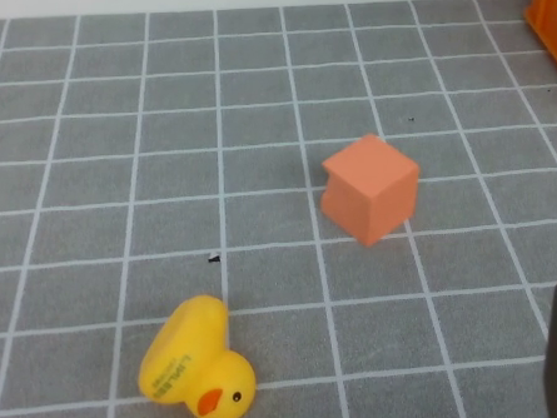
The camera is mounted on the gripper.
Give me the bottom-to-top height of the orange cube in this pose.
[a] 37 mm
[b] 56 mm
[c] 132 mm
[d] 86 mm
[a]
